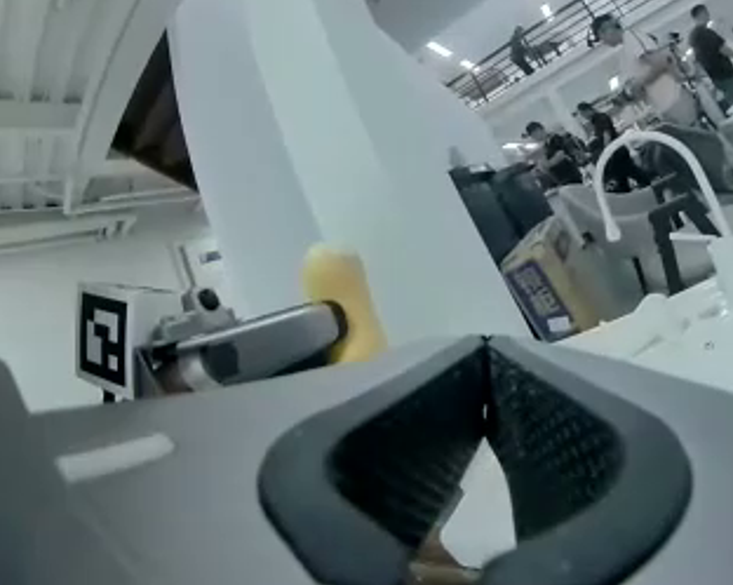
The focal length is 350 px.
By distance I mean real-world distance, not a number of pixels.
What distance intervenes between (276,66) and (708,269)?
1.162 metres

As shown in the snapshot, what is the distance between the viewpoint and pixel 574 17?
3.787 metres

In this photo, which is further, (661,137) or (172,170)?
(172,170)

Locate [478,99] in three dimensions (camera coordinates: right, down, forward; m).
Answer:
(1.806, -3.275, 5.271)

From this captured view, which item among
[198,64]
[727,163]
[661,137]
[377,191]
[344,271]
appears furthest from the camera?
[198,64]

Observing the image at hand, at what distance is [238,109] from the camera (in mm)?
1241

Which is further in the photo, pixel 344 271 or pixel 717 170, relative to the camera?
pixel 717 170

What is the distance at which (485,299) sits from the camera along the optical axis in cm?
71.2

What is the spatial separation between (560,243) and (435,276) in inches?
27.47

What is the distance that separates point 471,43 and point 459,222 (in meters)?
5.967

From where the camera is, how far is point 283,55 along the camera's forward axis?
676 mm

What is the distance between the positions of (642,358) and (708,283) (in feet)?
0.649

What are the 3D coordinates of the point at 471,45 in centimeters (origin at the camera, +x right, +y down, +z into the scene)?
(159.6, -418.2, 489.7)

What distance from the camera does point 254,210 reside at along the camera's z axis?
130.2 centimetres

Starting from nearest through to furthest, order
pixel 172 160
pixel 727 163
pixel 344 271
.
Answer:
pixel 344 271
pixel 727 163
pixel 172 160

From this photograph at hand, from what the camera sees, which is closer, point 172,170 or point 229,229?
point 229,229

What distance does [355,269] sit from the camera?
230 millimetres

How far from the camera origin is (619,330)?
59.9cm

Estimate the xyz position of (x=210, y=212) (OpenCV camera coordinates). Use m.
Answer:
(-0.657, -0.294, 1.496)

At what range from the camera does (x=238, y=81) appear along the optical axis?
1208 millimetres

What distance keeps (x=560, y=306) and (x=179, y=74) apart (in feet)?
6.049

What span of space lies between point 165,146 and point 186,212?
5.103ft

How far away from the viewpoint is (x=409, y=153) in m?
0.679
